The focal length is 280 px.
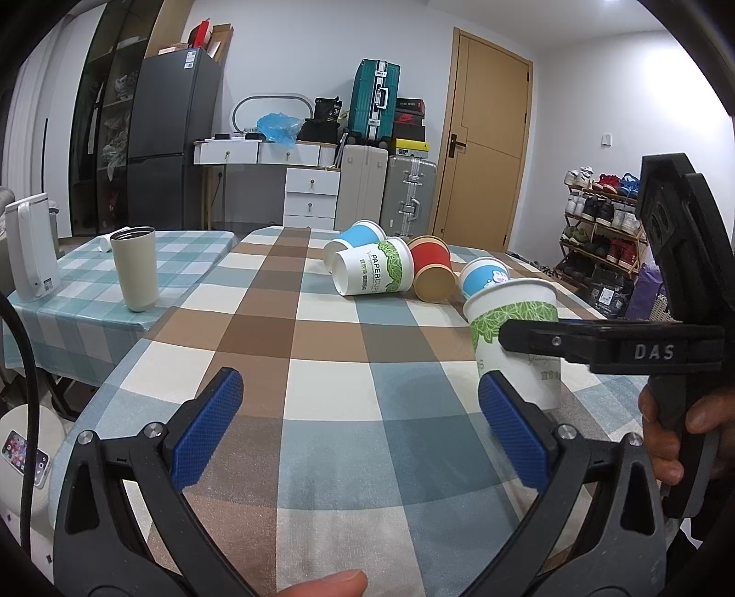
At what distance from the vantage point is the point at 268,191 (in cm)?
205.1

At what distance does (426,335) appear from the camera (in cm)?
28.5

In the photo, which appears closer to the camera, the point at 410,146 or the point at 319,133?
the point at 319,133

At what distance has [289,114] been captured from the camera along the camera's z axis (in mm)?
1820

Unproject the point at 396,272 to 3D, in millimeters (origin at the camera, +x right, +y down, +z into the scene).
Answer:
(41, -21, 337)

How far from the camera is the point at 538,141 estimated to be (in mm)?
2141

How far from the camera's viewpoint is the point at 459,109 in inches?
81.47

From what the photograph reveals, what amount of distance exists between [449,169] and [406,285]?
2338 millimetres

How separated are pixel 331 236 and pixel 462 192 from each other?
2202 millimetres

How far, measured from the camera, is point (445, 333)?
0.295 meters

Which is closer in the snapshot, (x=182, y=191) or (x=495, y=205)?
(x=182, y=191)

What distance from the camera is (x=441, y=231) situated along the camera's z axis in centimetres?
252.5

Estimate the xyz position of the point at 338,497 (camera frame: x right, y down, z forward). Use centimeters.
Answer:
(-1.3, 11.0, 12.0)

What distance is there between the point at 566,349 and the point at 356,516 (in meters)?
0.137

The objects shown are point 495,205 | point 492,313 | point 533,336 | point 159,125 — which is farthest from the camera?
point 495,205

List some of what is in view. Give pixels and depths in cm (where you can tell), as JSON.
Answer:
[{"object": "white appliance", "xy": [30, 246]}, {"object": "beige tumbler", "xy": [136, 269], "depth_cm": 34.2}]

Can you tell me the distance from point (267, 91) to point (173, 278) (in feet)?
6.588

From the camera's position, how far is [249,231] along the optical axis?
213.2cm
